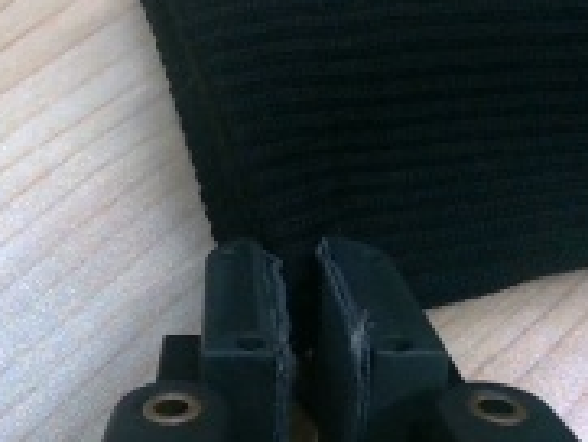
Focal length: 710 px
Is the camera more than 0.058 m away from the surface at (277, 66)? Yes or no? yes
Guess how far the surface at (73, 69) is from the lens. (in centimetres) 12.9 cm
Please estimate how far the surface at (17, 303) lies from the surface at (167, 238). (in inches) 1.0 in
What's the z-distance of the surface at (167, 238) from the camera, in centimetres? 11.7 cm
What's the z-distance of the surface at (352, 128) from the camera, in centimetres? 10.3 cm
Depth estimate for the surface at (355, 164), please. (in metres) 0.102 m
